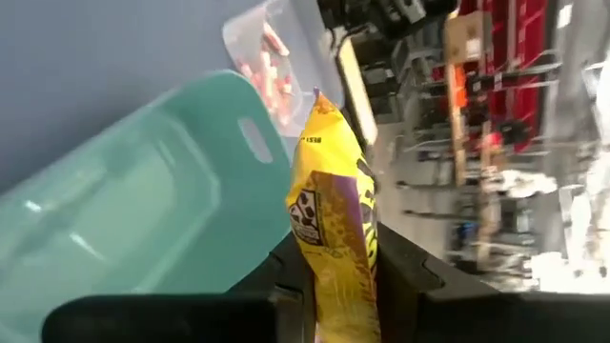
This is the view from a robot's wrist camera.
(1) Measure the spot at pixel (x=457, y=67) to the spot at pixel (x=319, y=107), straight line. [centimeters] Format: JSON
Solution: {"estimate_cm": 307.0}
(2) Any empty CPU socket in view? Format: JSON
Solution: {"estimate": false}
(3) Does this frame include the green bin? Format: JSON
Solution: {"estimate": true}
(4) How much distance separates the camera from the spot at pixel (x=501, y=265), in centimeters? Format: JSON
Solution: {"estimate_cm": 430.0}
